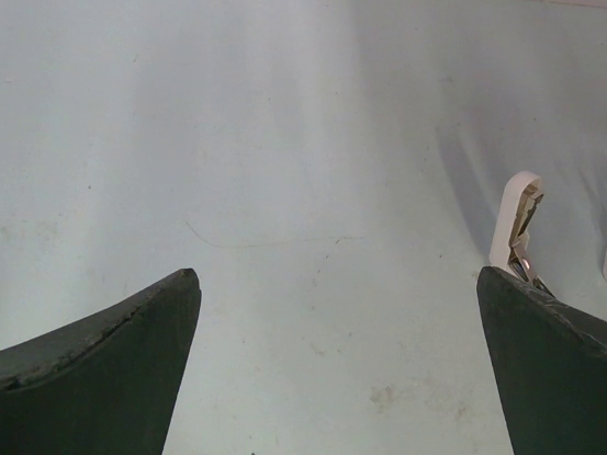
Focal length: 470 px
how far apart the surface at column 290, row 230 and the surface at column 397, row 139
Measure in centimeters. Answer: 16.5 centimetres
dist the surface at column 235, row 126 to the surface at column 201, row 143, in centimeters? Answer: 3.9 centimetres
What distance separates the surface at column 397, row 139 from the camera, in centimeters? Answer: 50.6 centimetres
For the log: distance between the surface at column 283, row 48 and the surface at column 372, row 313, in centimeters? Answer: 33.0 centimetres
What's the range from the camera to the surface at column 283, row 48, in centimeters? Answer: 55.5 centimetres
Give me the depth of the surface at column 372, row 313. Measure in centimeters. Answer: 41.2 centimetres
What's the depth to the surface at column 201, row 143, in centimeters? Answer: 47.9 centimetres
